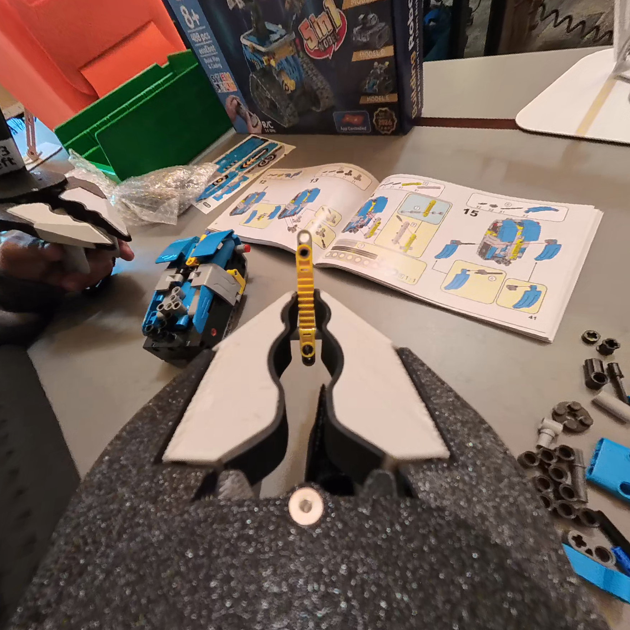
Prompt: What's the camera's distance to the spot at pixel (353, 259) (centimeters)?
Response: In camera coordinates, the spot at pixel (353, 259) has a depth of 25.1 cm.

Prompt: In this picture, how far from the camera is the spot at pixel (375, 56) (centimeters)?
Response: The spot at pixel (375, 56) has a depth from the camera of 30.9 cm.

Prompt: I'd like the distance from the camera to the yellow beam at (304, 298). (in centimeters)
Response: From where the picture was taken, the yellow beam at (304, 298) is about 14.0 cm away.

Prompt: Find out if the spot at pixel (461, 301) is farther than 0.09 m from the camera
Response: Yes

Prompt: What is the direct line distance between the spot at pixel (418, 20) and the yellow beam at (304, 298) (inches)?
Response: The Euclidean distance from the spot at pixel (418, 20) to the yellow beam at (304, 298) measures 13.8 in.

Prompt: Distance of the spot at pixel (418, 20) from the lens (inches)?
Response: The spot at pixel (418, 20) is at a depth of 11.9 in.

